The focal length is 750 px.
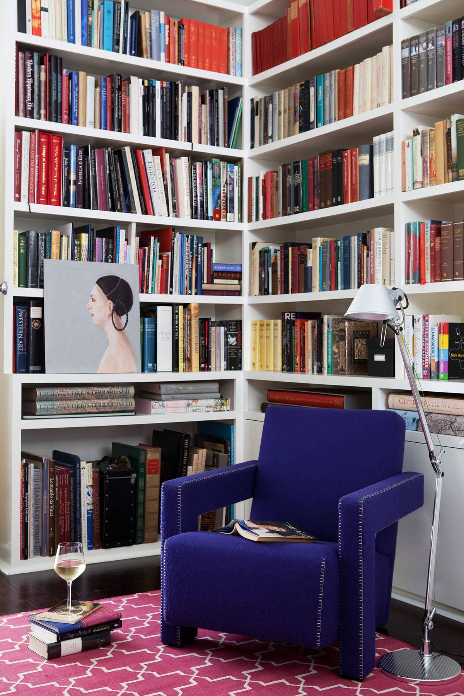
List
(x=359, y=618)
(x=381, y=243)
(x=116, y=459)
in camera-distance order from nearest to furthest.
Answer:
(x=359, y=618), (x=381, y=243), (x=116, y=459)

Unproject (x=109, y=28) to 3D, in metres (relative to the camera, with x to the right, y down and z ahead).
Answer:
(-0.60, -1.58, 3.70)

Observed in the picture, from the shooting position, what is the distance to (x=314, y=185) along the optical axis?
3643 millimetres

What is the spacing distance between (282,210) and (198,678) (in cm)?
235

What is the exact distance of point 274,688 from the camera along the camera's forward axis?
2.25 m

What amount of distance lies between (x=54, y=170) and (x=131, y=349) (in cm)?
93

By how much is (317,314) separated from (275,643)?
69.3 inches

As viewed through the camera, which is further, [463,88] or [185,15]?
[185,15]

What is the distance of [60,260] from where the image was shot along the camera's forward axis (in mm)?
3525

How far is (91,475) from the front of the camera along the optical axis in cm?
359

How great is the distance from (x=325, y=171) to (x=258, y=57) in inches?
36.9

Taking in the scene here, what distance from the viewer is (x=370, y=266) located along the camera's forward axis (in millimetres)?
3301

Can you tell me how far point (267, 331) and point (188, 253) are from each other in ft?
1.91

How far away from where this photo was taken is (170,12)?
13.4 ft

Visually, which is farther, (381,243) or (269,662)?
(381,243)

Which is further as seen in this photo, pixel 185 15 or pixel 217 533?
pixel 185 15

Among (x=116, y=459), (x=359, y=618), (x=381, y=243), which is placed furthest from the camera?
(x=116, y=459)

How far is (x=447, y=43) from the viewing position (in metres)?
2.96

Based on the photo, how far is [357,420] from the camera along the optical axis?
9.12ft

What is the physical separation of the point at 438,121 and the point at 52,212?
1798mm

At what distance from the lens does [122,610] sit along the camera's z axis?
9.54 ft

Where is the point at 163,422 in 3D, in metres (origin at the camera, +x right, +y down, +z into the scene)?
(-0.37, 0.40, 4.06)

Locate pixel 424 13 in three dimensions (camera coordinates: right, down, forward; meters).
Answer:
(0.79, -1.38, 3.10)
